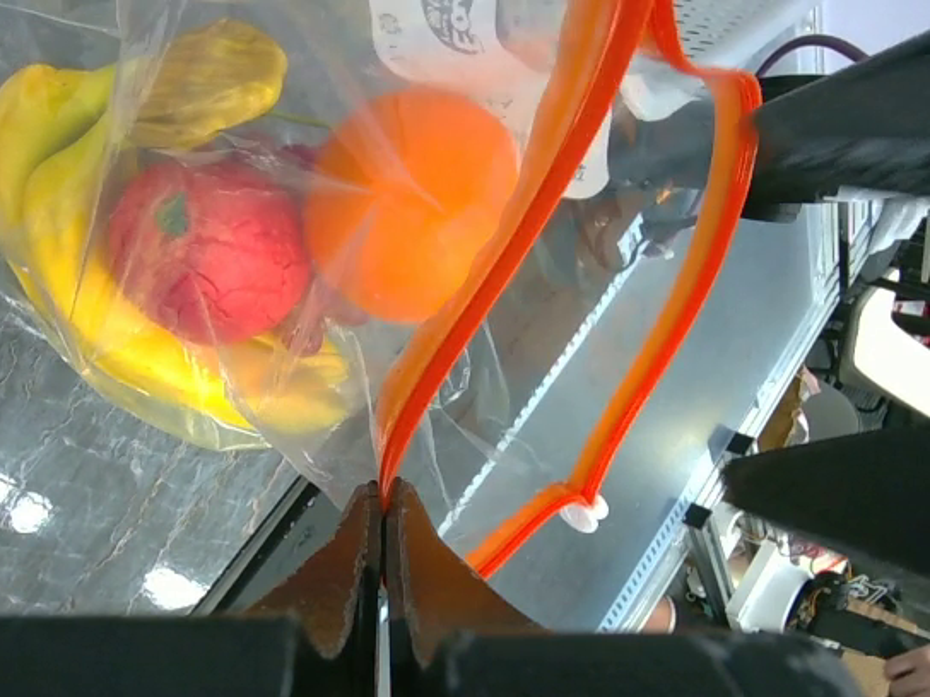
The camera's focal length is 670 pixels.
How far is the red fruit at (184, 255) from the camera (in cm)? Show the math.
Real size ≈ 6.3 cm
Edges: (114, 272), (299, 229)
Size in pixels = √((299 - 114)² + (272 - 229)²) = 190 px
Distance = focal length × real size / size in pixels = 670 × 6.3 / 190 = 22.2 cm
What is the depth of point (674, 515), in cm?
79.2
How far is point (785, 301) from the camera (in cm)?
82.8
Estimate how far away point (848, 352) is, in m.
2.59
